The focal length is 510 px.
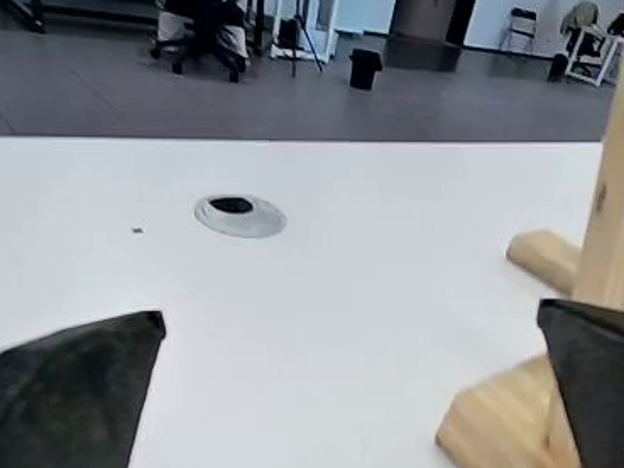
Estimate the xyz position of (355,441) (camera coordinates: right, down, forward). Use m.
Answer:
(0.021, 0.098, 0.229)

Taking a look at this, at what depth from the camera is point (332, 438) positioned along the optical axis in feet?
0.750

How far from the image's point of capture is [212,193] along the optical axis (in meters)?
0.436

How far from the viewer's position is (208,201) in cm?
42.0

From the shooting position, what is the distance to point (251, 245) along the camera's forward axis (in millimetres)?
375

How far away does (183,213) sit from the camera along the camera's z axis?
396 mm

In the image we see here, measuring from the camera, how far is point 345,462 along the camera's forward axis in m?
0.218

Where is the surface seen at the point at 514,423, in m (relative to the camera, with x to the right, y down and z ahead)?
(0.090, 0.084, 0.215)

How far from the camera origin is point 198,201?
417 millimetres

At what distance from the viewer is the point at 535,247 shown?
0.426 m

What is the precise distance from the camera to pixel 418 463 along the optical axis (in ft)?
0.737
